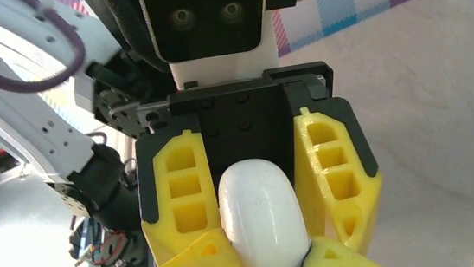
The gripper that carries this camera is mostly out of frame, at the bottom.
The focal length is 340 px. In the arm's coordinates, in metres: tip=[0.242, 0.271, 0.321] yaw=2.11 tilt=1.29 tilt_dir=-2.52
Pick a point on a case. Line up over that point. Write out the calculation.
Case: at (257, 201)
Spot straight below the gripper: (271, 257)
Error right in the image ~ 0.002 m
Error up in the image ~ 0.005 m
Image right, in the arm's axes = (cos(yaw), sin(yaw)) = (cos(2.11), sin(2.11)) = (-0.513, 0.858)
Image up, in the arm's axes = (-sin(yaw), cos(yaw)) = (-0.858, -0.513)
Move = error right * image right + error up * image up = 0.002 * (-0.513, 0.858) + 0.005 * (-0.858, -0.513) = (-0.005, -0.001) m
Target = tip + move = (0.242, 0.271) + (-0.005, -0.001) = (0.237, 0.270) m
Length of the move = sqrt((-0.005)**2 + (-0.001)**2) = 0.005 m
Lined up already (within 0.02 m)? 0.005 < 0.02, so yes
